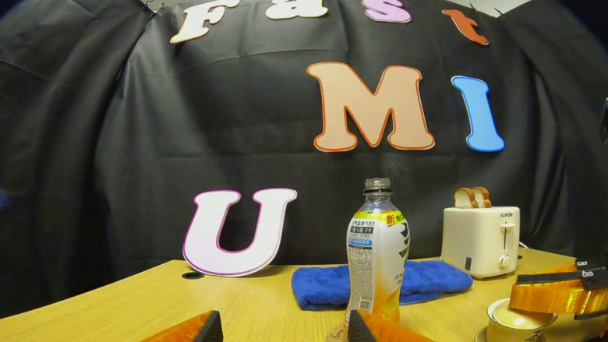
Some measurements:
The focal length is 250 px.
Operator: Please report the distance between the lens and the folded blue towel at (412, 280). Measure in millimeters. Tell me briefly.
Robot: The distance between the lens and the folded blue towel at (412, 280) is 378 millimeters.
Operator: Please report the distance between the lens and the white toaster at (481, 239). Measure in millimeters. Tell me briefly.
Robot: The distance between the lens and the white toaster at (481, 239) is 440 millimeters.
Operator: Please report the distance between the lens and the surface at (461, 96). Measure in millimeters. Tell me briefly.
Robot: The distance between the lens and the surface at (461, 96) is 733 millimeters.
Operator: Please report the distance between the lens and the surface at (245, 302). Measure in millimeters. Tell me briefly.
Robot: The distance between the lens and the surface at (245, 302) is 377 millimeters.
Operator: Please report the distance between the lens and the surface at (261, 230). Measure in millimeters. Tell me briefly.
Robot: The distance between the lens and the surface at (261, 230) is 693 millimeters.
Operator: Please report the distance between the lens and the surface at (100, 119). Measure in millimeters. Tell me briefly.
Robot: The distance between the lens and the surface at (100, 119) is 677 millimeters.
